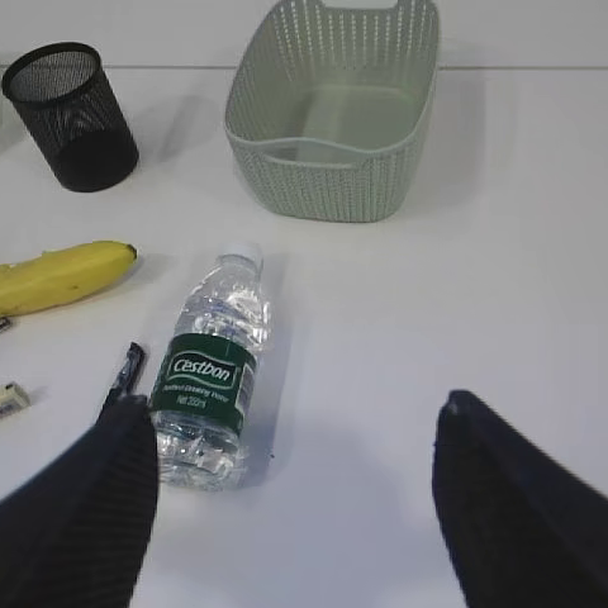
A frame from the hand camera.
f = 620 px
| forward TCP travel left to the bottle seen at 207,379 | 0.22 m. |
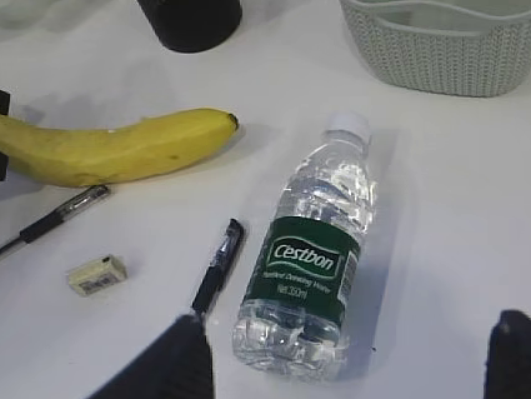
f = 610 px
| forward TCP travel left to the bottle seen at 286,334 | 0.17 m. |
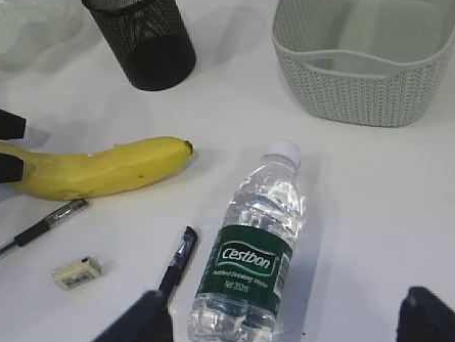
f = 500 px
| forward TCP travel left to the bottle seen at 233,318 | 0.17 m. |
